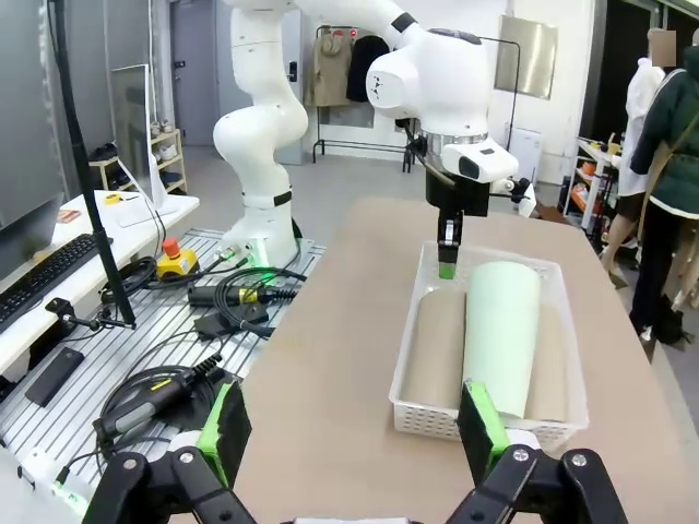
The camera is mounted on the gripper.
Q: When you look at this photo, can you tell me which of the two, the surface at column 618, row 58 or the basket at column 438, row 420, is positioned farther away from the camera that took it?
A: surface at column 618, row 58
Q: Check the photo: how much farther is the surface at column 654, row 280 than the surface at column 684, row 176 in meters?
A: 0.33
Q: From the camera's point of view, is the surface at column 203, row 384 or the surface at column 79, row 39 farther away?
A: surface at column 79, row 39
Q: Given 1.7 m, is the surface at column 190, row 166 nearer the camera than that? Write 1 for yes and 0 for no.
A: 0
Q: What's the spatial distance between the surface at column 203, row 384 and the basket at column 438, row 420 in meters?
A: 0.41
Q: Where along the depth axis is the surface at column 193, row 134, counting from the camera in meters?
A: 4.26
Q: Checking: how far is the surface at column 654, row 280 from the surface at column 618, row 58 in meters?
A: 2.79
